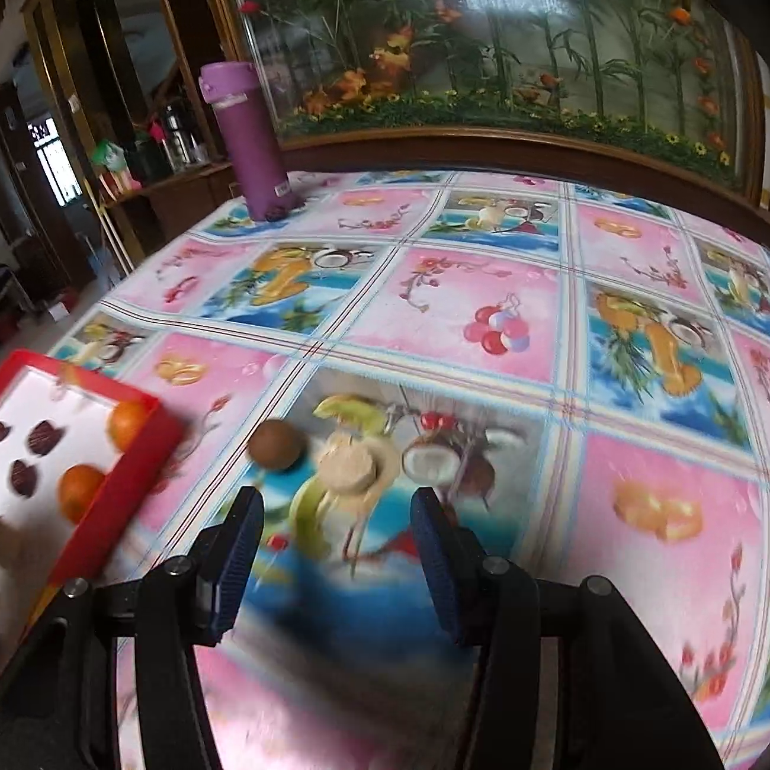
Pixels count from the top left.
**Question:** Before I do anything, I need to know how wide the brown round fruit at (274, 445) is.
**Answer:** Something like 2.4 centimeters.

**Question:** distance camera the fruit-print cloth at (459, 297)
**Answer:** Somewhere near 22.0 centimeters.

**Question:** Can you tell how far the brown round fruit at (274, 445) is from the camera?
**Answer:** 15.0 centimeters or so.

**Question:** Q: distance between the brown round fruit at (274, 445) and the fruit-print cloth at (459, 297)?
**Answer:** roughly 15.3 centimeters

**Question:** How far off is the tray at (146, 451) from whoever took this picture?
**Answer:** Looks like 16.3 centimeters.

